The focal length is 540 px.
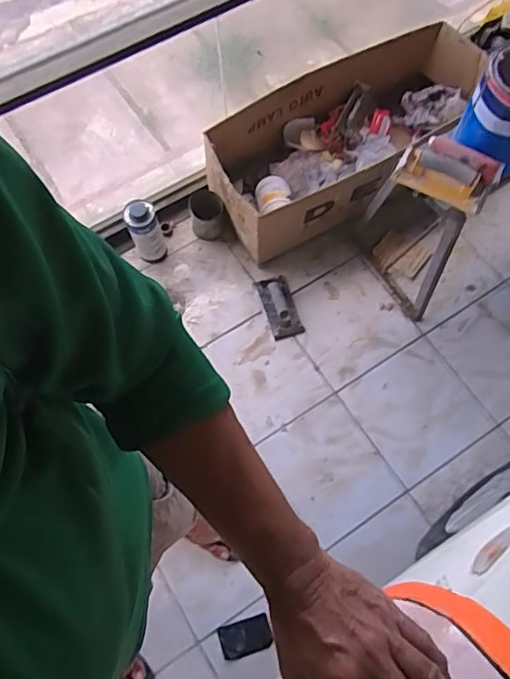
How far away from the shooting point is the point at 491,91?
1.006 meters

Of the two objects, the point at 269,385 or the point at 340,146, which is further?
the point at 340,146

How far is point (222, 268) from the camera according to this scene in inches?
62.86

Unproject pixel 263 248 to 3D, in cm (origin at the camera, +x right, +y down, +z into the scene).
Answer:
(2.5, -25.8, 153.6)

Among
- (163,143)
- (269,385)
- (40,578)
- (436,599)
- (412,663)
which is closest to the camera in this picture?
(40,578)

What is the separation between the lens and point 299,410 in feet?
4.626

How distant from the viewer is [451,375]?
1475 millimetres

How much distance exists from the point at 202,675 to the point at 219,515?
3.245 feet

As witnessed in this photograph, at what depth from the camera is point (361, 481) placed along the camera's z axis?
52.79 inches

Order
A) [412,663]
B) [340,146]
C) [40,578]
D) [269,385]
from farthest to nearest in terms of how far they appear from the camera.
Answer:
[340,146] > [269,385] > [412,663] > [40,578]

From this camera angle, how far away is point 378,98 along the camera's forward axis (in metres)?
1.640

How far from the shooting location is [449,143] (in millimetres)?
1118

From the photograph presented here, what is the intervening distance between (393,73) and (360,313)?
740 millimetres

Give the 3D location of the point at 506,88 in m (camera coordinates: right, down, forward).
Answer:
(0.464, -0.464, 0.989)

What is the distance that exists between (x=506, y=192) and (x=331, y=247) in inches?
22.21

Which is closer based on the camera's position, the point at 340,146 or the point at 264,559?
the point at 264,559

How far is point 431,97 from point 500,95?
65.3cm

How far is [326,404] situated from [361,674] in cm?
104.1

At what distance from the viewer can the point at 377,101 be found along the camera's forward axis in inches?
65.02

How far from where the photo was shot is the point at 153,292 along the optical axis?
14.91 inches

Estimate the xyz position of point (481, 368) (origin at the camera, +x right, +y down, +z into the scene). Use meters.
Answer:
(0.617, 0.077, 1.486)

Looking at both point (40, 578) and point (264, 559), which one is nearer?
point (40, 578)

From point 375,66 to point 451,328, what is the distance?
814 mm
